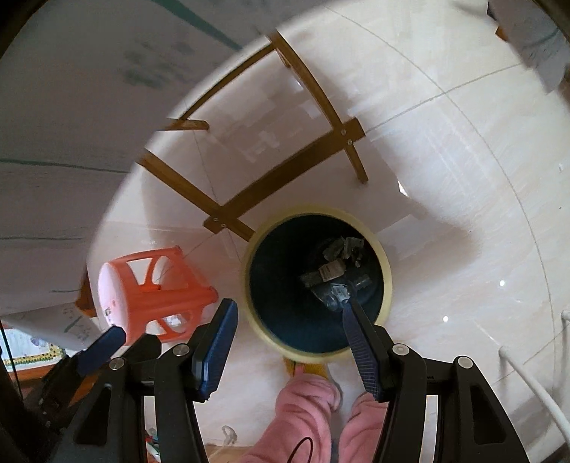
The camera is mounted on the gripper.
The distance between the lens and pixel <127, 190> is 106.7 cm.
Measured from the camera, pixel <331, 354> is 30.8 cm away.
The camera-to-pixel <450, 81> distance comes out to 44.5 cm.
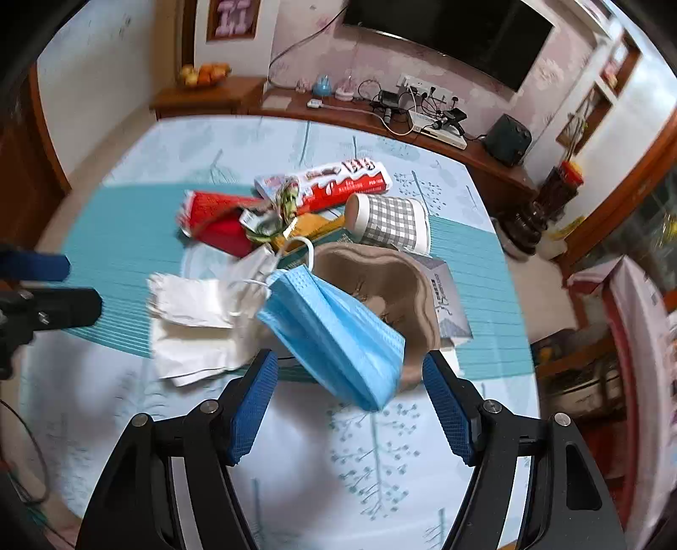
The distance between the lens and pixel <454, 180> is 41.4 cm.
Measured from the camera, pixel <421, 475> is 18.1 cm away.
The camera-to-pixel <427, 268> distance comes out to 23.0 cm.
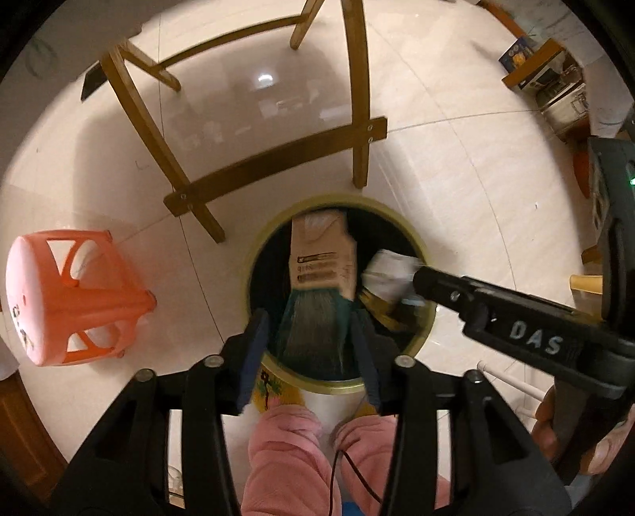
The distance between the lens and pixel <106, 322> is 36.7 cm.
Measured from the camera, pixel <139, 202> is 53.6 cm away.
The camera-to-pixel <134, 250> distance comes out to 52.6 cm.
